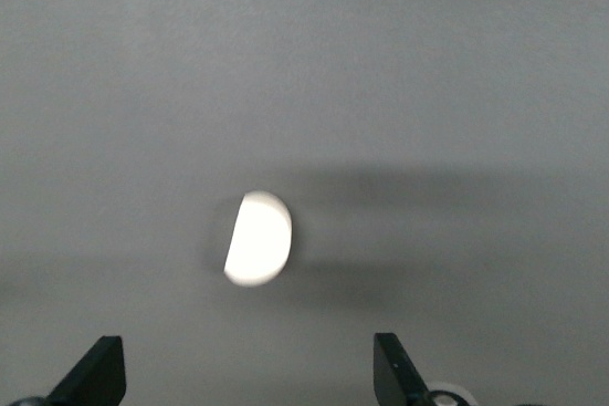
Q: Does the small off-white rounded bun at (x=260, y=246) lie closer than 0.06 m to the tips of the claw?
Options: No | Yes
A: No
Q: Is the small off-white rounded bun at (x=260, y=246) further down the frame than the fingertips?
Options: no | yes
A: no
